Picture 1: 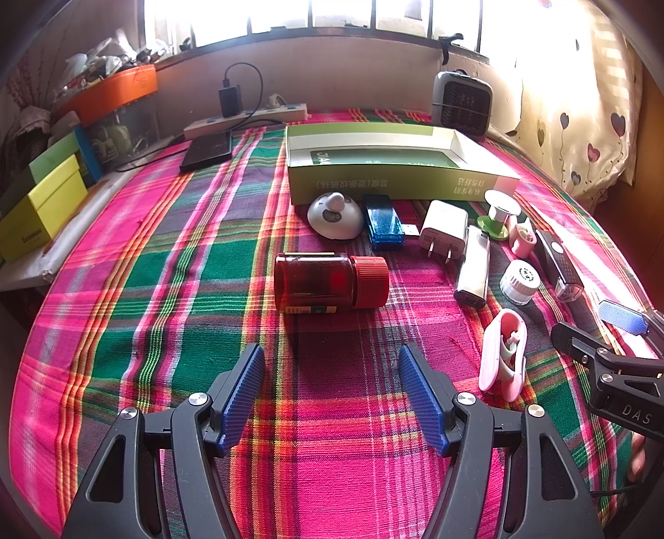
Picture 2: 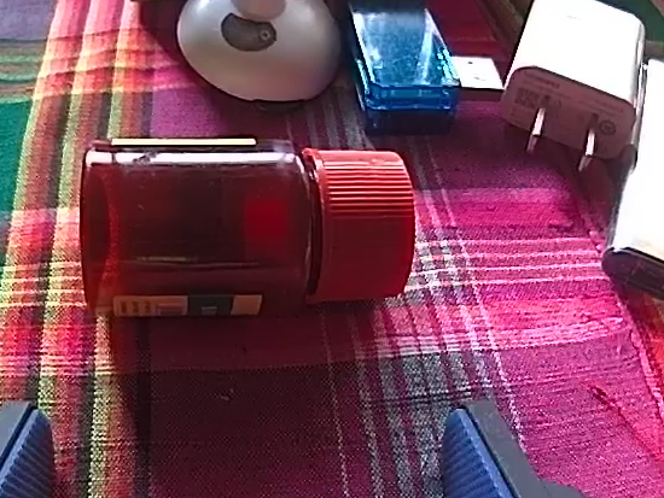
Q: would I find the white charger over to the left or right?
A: right
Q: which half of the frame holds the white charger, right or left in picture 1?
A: right
